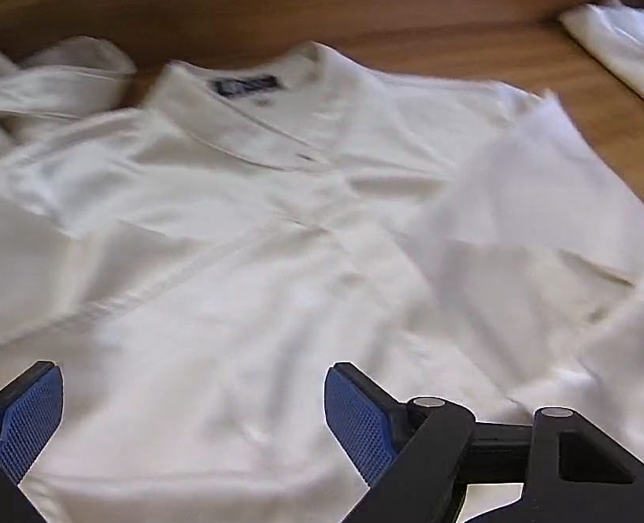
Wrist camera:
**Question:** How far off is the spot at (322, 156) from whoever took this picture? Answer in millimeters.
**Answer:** 416 mm

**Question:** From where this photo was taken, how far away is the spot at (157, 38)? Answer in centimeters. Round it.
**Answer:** 46 cm

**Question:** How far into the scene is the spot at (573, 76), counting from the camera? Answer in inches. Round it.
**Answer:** 22 in

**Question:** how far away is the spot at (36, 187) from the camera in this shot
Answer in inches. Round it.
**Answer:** 13 in

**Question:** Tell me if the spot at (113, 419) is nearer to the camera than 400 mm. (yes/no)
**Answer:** Yes

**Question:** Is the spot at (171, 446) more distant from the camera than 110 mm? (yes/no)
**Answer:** Yes

